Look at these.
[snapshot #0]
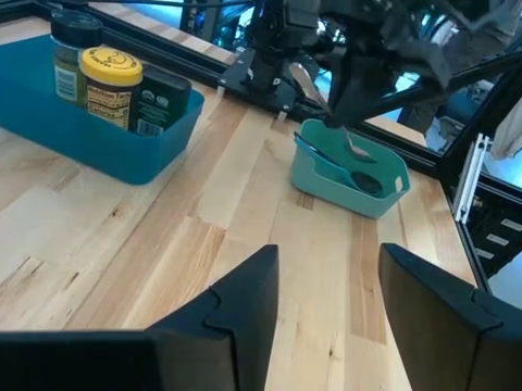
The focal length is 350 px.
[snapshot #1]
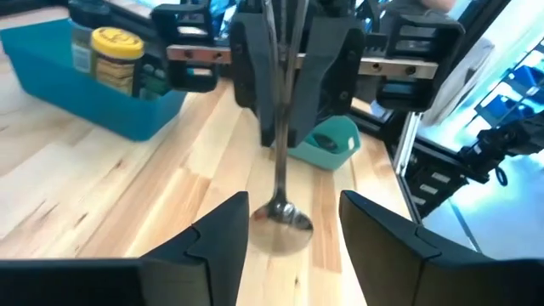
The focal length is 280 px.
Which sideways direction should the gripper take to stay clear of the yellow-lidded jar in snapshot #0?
Right
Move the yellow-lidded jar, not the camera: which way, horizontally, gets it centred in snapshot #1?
Right
